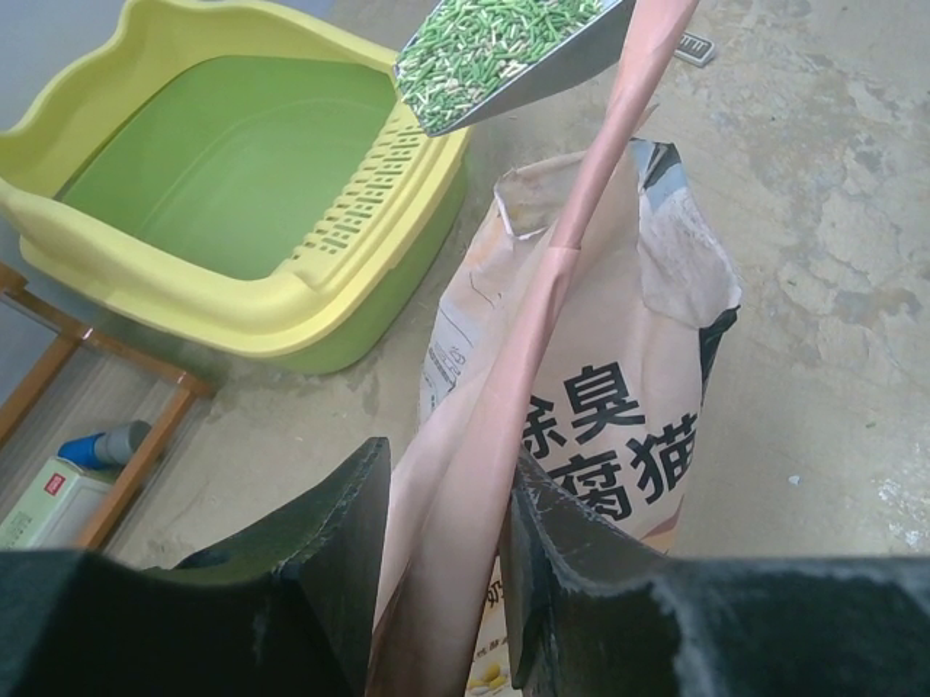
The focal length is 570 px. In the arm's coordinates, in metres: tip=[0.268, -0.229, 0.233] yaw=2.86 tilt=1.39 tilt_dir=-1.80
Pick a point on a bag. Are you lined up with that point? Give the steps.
Bag: pixel (654, 291)
Where the gripper would land, going straight down: (557, 584)
Gap right in the image: about 0.063 m
Gap up in the image: about 0.054 m
Image right, in the arm's axes = (cos(yaw), sin(yaw)) = (cos(2.86), sin(2.86)) = (-0.961, 0.278)
Image up, in the arm's axes = (-sin(yaw), cos(yaw)) = (-0.278, -0.961)
Move = gap right * image right + gap up * image up = 0.063 * (-0.961, 0.278) + 0.054 * (-0.278, -0.961) = (-0.076, -0.034) m
Target = tip + move = (0.268, -0.229) + (-0.076, -0.034) = (0.192, -0.263) m
Distance to move = sqrt((-0.076)^2 + (-0.034)^2) = 0.083 m
Lined up (within 0.02 m)? 0.083 >= 0.02, so no
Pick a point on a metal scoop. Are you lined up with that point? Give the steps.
Metal scoop: pixel (589, 51)
Where the gripper would land, going straight down: (557, 584)
Gap right in the image: about 0.056 m
Gap up in the image: about 0.152 m
Image right, in the arm's axes = (cos(yaw), sin(yaw)) = (cos(2.86), sin(2.86)) = (-0.961, 0.278)
Image up, in the arm's axes = (-sin(yaw), cos(yaw)) = (-0.278, -0.961)
Move = gap right * image right + gap up * image up = 0.056 * (-0.961, 0.278) + 0.152 * (-0.278, -0.961) = (-0.096, -0.131) m
Target = tip + move = (0.268, -0.229) + (-0.096, -0.131) = (0.172, -0.360) m
Distance to move = sqrt((-0.096)^2 + (-0.131)^2) = 0.162 m
Lined up (within 0.02 m)? 0.162 >= 0.02, so no
